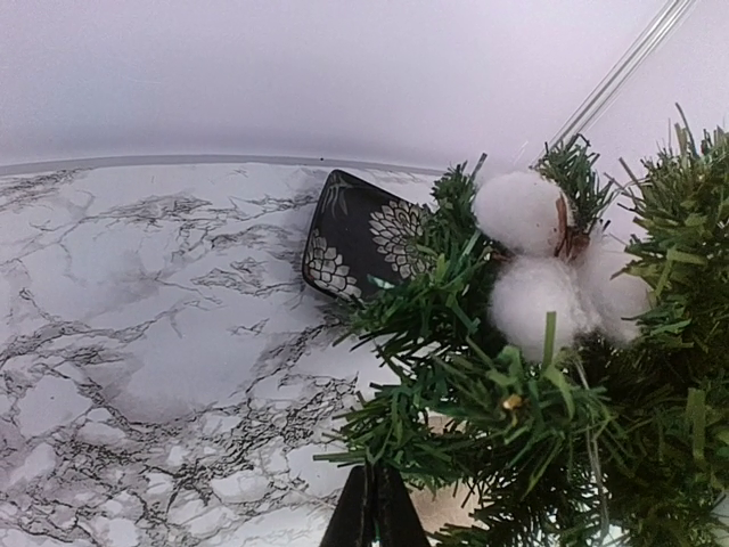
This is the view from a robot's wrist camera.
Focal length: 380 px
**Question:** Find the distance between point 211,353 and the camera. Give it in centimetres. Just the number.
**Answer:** 27.5

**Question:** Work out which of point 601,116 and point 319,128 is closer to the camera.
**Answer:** point 319,128

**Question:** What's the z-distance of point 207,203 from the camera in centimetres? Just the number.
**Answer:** 36.2

